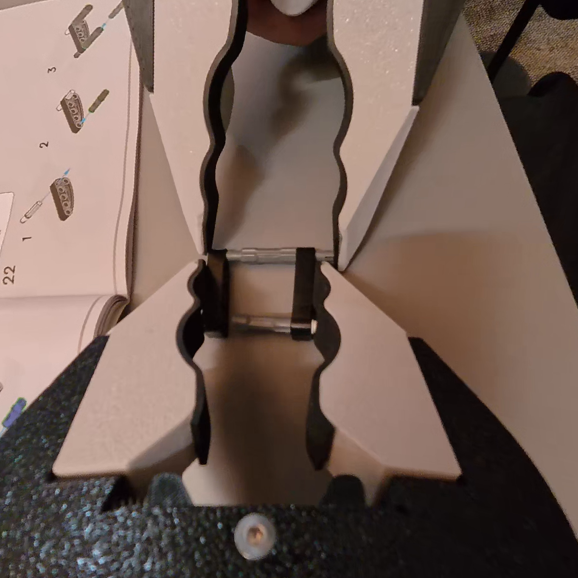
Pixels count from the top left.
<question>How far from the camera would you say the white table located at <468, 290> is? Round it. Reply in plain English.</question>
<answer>The white table located at <468, 290> is at a depth of 15 centimeters.</answer>
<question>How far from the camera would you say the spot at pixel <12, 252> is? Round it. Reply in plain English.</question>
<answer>The spot at pixel <12, 252> is at a depth of 16 centimeters.</answer>
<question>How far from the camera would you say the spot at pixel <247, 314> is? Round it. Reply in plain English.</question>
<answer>The spot at pixel <247, 314> is at a depth of 14 centimeters.</answer>
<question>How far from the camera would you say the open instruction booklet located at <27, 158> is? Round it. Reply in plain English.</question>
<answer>The open instruction booklet located at <27, 158> is at a depth of 18 centimeters.</answer>
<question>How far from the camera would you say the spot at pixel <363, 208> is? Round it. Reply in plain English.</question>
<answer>The spot at pixel <363, 208> is at a depth of 13 centimeters.</answer>
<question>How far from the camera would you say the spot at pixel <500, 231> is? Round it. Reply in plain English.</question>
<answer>The spot at pixel <500, 231> is at a depth of 16 centimeters.</answer>
